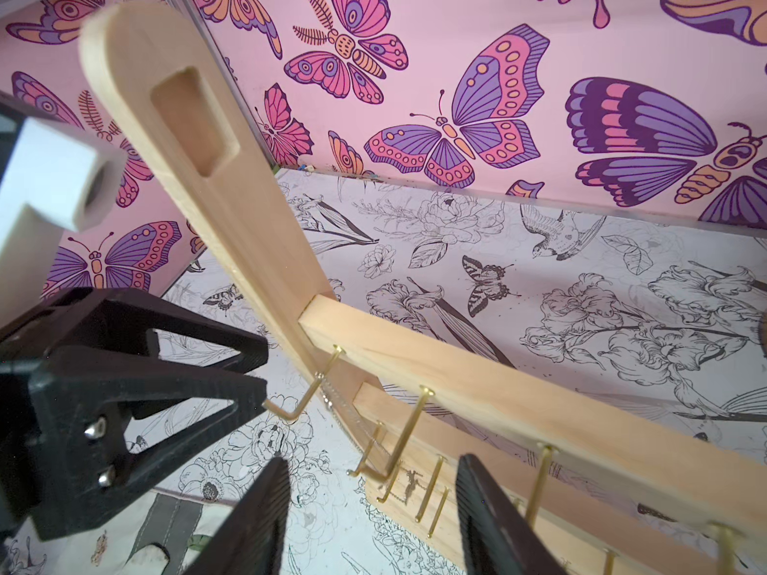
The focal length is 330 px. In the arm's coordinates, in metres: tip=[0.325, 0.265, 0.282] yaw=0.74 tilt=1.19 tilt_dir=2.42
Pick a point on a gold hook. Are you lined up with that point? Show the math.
Gold hook: at (319, 375)
Where the gripper would land, going straight down: (452, 551)
Gap right in the picture ≈ -0.039 m
Gap up in the picture ≈ 0.055 m
Picture right, in the arm's axes = (cos(yaw), sin(yaw)) = (cos(0.74), sin(0.74)) = (0.738, 0.674)
Picture up, in the arm's axes = (-sin(yaw), cos(yaw)) = (-0.674, 0.738)
Move = gap right × picture right + gap up × picture up = -0.039 × (0.738, 0.674) + 0.055 × (-0.674, 0.738) = (-0.066, 0.014) m
Target = tip + move = (0.325, 0.265) + (-0.066, 0.014) = (0.259, 0.279) m
Length of the move = √((-0.066)² + 0.014²) = 0.067 m
Lined up (within 0.02 m)? 0.067 ≥ 0.02, so no
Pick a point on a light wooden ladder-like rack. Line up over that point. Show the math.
Light wooden ladder-like rack: at (175, 92)
Where the gripper would land, going straight down: (452, 551)
Gap right in the picture ≈ -0.038 m
Gap up in the picture ≈ 0.081 m
Picture right, in the arm's axes = (cos(yaw), sin(yaw)) = (cos(0.74), sin(0.74)) = (0.738, 0.674)
Picture up, in the arm's axes = (-sin(yaw), cos(yaw)) = (-0.674, 0.738)
Move = gap right × picture right + gap up × picture up = -0.038 × (0.738, 0.674) + 0.081 × (-0.674, 0.738) = (-0.083, 0.034) m
Target = tip + move = (0.325, 0.265) + (-0.083, 0.034) = (0.242, 0.299) m
Length of the move = √((-0.083)² + 0.034²) = 0.090 m
Lined up already (within 0.02 m)? 0.090 ≥ 0.02, so no
